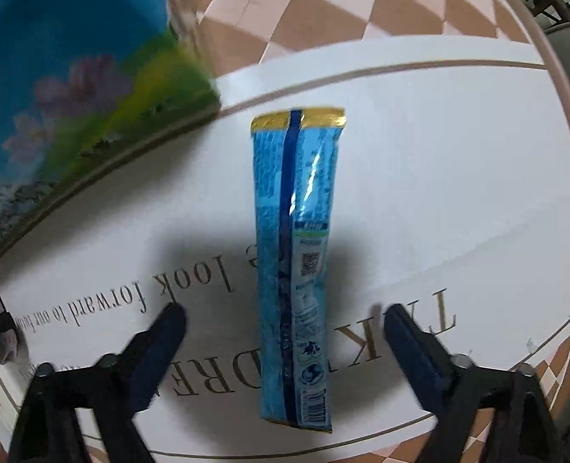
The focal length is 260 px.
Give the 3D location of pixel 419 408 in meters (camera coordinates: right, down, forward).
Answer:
(0.086, 0.113, 0.121)

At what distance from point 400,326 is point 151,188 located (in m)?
0.129

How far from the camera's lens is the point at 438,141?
0.346 ft

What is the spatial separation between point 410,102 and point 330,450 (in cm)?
21.3

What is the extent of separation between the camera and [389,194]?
4.34 inches

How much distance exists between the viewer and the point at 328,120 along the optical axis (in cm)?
9.3

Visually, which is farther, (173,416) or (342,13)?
(173,416)

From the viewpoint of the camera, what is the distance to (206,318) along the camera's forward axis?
0.122 m

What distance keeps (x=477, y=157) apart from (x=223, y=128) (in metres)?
0.129

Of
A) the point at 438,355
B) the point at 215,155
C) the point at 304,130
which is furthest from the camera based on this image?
the point at 215,155

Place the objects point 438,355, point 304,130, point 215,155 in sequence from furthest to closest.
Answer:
point 215,155 → point 304,130 → point 438,355

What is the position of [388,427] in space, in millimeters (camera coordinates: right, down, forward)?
(68, 127, 124)

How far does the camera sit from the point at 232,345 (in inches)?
4.85

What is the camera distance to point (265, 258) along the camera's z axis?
100mm

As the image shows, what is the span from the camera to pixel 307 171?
92mm

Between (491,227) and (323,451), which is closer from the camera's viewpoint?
(491,227)

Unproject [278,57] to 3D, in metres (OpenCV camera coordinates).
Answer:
(-0.003, -0.084, 0.106)

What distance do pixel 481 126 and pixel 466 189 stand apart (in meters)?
0.038

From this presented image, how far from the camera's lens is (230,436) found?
132mm

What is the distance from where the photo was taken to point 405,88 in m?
0.104

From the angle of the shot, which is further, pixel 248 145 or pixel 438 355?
pixel 248 145

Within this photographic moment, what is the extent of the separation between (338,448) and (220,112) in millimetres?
213
